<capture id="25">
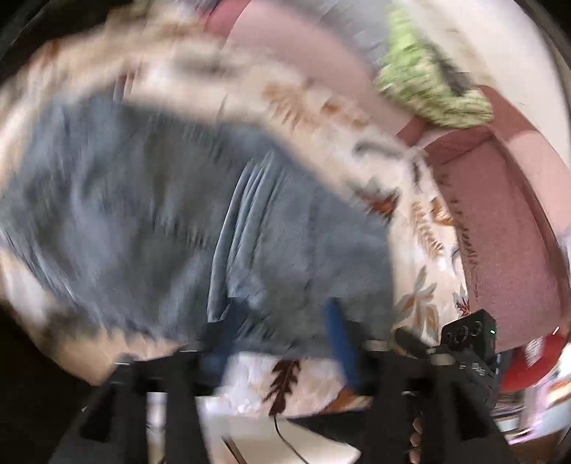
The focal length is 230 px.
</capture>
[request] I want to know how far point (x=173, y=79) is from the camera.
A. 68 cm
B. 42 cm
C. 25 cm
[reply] C
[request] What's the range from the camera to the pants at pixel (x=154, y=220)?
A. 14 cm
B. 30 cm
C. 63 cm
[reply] A
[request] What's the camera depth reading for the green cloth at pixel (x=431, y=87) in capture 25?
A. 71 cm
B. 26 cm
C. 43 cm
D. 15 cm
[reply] C
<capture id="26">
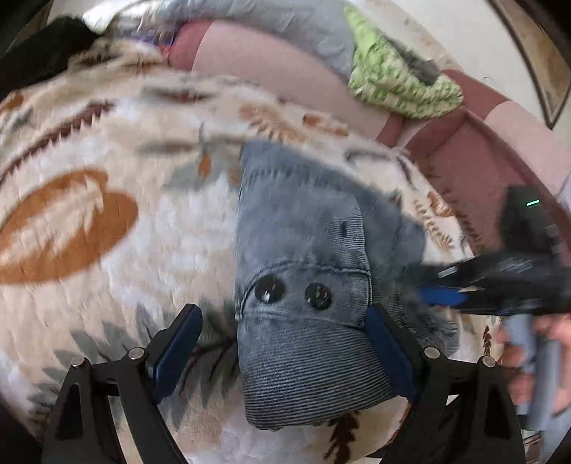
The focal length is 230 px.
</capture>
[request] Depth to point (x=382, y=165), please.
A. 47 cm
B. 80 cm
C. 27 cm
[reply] A
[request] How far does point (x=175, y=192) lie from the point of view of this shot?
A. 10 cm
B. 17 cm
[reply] B
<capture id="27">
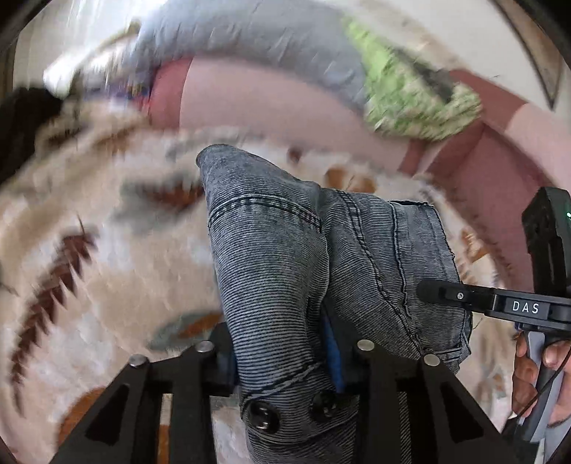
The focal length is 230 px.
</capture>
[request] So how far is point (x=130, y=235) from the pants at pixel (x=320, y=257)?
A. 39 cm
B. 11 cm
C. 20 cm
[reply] C
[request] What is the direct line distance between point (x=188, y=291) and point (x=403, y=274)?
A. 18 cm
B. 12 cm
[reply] A
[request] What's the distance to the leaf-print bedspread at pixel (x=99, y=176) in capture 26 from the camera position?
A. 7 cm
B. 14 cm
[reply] B
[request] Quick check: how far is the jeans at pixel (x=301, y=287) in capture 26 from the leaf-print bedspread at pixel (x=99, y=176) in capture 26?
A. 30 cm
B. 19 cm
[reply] B
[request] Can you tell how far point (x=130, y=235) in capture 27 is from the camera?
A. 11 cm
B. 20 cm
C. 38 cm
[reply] B
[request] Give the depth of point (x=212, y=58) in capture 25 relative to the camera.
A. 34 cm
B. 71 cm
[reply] A
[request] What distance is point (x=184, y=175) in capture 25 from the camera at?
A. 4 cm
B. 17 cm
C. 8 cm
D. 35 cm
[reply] B
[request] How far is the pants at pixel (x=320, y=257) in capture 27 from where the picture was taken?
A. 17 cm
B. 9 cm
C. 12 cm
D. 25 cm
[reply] C
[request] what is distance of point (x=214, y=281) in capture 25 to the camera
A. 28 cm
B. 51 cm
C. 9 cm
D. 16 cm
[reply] D
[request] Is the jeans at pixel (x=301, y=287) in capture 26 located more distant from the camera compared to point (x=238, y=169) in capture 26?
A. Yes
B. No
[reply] B
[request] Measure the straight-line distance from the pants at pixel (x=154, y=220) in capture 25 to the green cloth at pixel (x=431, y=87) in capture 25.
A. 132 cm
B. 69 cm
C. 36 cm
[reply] B
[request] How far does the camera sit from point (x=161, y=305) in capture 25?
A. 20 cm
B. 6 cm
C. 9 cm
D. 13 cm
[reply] D
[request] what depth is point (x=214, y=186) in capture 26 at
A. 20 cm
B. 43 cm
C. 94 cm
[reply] A
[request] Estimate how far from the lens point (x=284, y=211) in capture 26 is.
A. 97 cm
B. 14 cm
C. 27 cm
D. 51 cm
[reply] B
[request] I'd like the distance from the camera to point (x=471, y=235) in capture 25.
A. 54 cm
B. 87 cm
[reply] A
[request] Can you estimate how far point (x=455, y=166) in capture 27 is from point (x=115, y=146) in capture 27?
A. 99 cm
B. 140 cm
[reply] A
